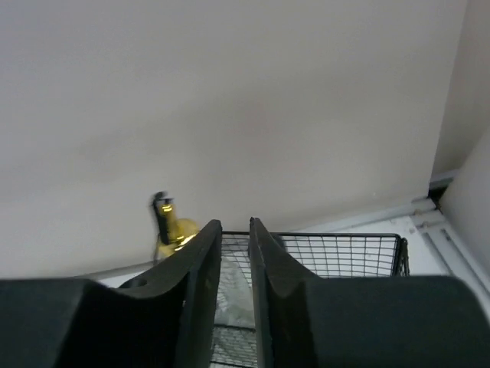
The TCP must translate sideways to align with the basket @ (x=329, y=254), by 15.1 cm right.
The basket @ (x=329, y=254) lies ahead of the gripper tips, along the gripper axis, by 16.5 cm.
